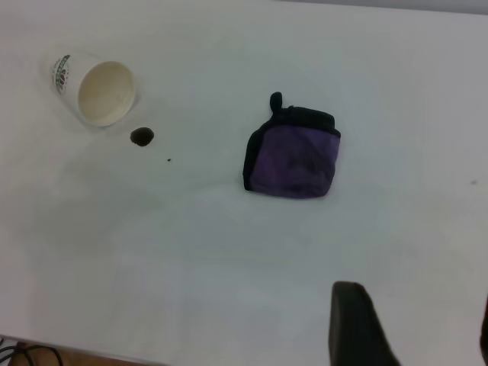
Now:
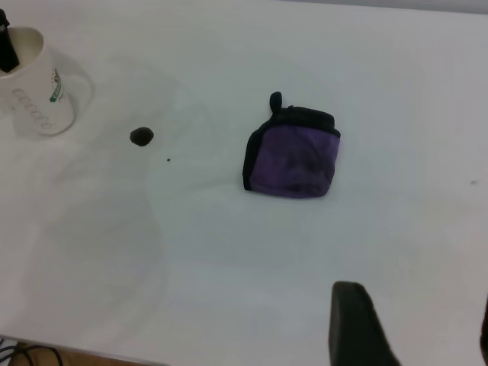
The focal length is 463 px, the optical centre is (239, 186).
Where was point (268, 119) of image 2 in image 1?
[269, 119]
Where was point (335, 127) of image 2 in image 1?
[336, 127]
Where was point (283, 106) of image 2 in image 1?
[283, 106]
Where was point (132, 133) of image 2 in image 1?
[132, 133]
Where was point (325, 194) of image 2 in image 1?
[325, 194]
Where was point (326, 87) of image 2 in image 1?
[327, 87]
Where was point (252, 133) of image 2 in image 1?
[253, 134]
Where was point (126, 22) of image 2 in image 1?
[126, 22]
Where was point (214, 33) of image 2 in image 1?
[215, 33]
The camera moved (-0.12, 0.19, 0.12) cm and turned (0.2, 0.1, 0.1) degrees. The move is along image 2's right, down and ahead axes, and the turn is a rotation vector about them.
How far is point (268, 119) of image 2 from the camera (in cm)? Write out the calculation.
In image 1: (269, 119)
Lens distortion: small
With the camera's turn undone = (269, 119) rotated by (-0.2, -0.1, -0.1) degrees = (268, 121)
Shift in y = 121 - 119 = 2 px, too small to triangulate
Depth: about 61.6 cm
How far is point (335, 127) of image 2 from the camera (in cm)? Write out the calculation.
In image 1: (336, 127)
Lens distortion: small
With the camera's turn undone = (336, 127) rotated by (-0.2, -0.1, -0.1) degrees = (335, 128)
Shift in y = 128 - 127 = 1 px, too small to triangulate
Depth: about 60.3 cm
